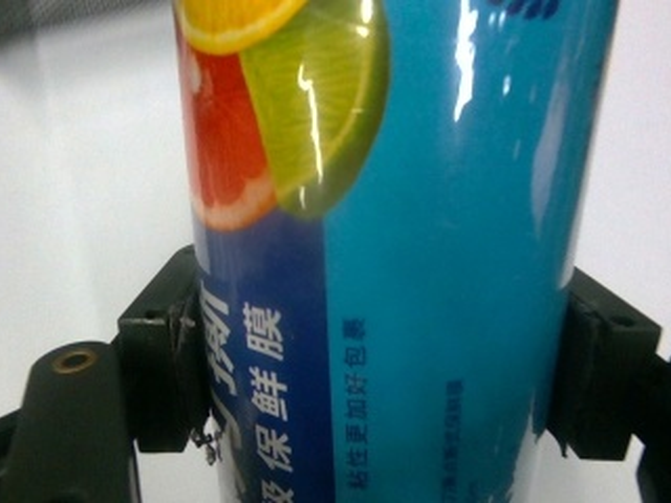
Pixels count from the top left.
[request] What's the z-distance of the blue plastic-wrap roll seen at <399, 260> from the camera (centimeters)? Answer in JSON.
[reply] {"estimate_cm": 5.7}
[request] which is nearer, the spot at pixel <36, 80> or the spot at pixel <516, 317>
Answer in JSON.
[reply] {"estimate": "spot at pixel <516, 317>"}
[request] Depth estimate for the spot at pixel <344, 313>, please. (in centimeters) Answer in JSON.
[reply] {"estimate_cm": 5.9}
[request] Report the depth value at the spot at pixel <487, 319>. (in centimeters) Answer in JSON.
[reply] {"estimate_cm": 6.2}
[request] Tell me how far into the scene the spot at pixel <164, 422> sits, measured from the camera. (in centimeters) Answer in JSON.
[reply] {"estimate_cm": 7.3}
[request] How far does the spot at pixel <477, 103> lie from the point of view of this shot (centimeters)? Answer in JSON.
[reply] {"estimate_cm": 5.3}
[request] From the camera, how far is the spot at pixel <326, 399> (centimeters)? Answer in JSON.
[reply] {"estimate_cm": 6.2}
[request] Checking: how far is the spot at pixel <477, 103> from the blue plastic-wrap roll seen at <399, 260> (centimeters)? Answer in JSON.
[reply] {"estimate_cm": 2.0}
